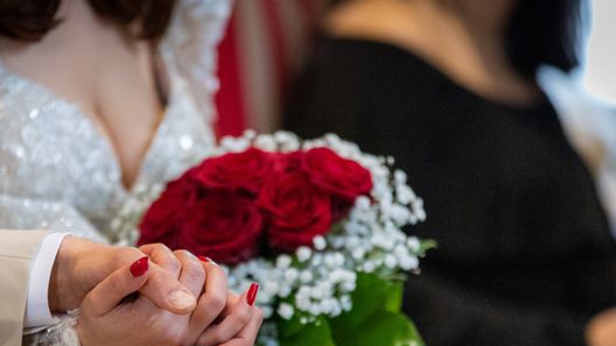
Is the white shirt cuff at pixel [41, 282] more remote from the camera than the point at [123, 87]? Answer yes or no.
No
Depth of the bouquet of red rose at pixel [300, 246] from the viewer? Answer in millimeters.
Around 1458 millimeters.
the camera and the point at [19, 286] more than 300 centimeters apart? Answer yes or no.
No
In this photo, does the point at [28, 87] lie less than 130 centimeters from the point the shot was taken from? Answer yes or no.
No
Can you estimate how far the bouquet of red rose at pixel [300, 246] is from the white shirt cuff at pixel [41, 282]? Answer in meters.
About 0.256 meters.
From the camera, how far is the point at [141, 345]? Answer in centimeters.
Roughly 128.0 centimeters from the viewpoint.
